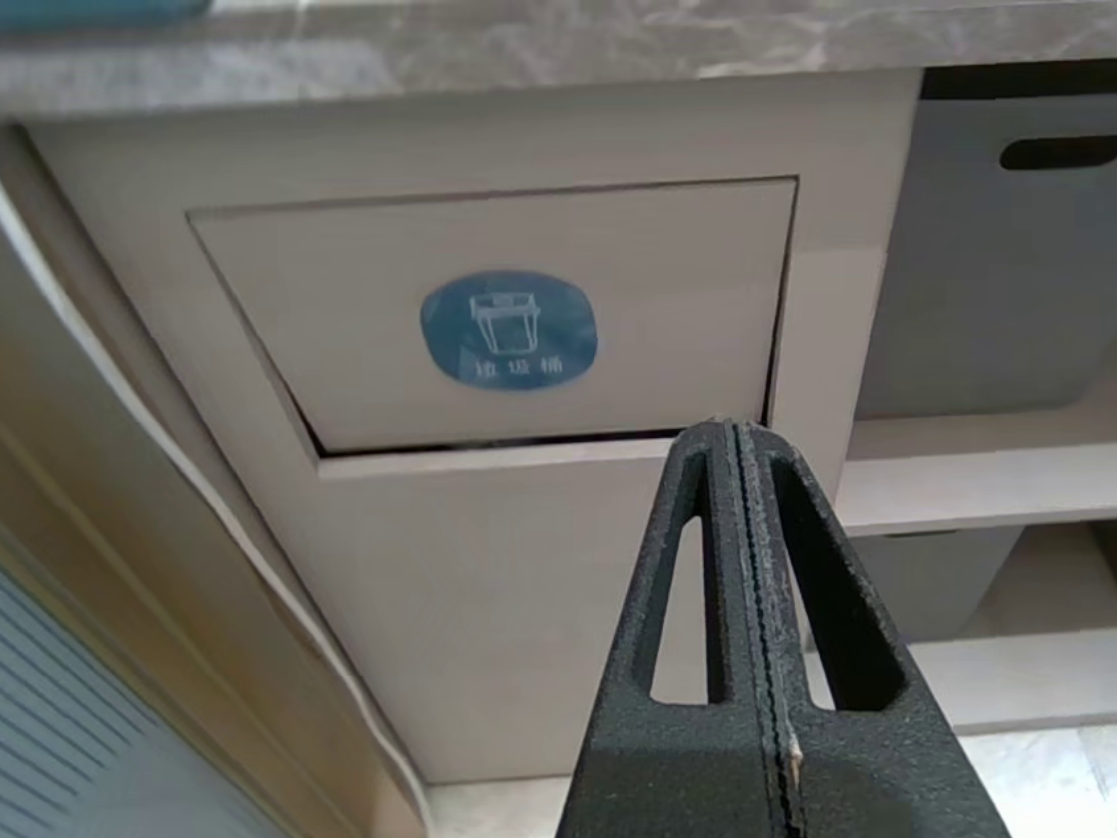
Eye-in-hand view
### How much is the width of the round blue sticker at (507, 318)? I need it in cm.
Approximately 9.5 centimeters

